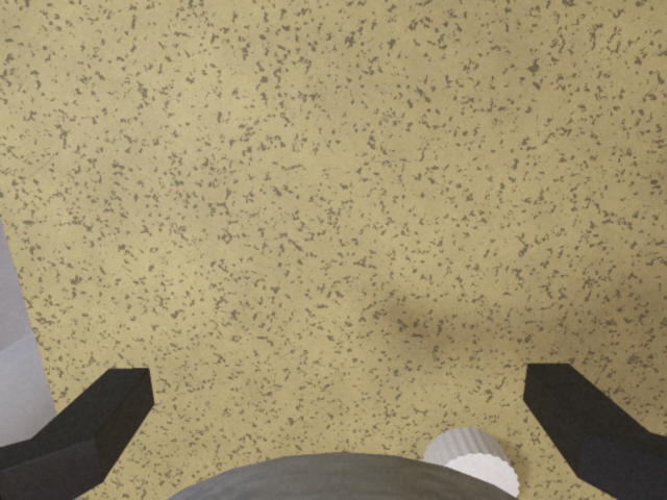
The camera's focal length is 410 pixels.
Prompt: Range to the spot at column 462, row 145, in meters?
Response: Maybe 0.21m.

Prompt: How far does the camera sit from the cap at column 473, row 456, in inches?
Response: About 9in from the camera.

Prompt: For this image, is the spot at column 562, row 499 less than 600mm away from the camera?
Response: yes

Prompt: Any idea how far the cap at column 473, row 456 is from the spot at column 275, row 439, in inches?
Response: Best guess: 4in.

